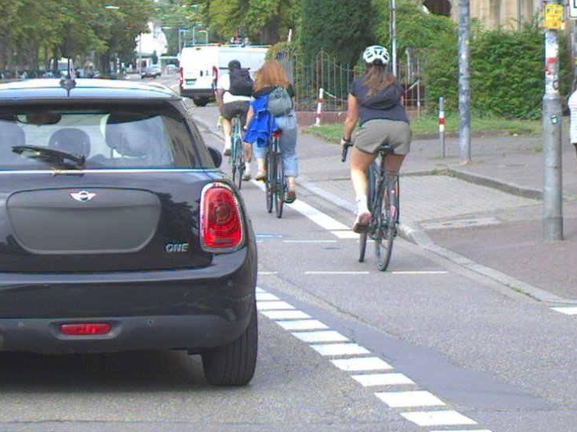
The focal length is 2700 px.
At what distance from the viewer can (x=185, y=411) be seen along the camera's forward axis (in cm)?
1192

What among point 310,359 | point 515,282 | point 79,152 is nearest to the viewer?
point 79,152

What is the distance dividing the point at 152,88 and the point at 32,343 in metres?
1.41

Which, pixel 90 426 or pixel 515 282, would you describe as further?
pixel 515 282

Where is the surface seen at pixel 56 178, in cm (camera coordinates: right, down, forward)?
(-102, -16, 1185)

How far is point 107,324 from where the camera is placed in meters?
11.7

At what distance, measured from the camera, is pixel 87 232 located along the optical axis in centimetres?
1176

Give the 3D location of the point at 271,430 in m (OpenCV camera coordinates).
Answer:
(-0.07, 0.90, 11.49)

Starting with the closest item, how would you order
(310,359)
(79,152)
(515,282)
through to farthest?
(79,152) → (310,359) → (515,282)

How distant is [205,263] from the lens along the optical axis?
39.0 feet

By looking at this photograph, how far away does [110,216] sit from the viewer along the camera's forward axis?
38.5 feet

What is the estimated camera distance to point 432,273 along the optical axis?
20422 millimetres

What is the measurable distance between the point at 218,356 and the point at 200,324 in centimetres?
16

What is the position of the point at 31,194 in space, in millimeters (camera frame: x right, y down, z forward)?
(-1116, -93, 11763)

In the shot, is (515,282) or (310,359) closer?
(310,359)

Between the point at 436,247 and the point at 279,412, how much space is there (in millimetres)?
11662

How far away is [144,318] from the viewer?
1164 centimetres

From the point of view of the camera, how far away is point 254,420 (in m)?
11.7

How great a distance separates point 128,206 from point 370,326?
406 centimetres

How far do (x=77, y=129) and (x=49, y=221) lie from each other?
2909 millimetres

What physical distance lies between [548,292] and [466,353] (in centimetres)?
431

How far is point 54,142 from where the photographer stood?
11.7m

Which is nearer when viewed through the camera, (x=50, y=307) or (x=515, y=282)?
(x=50, y=307)
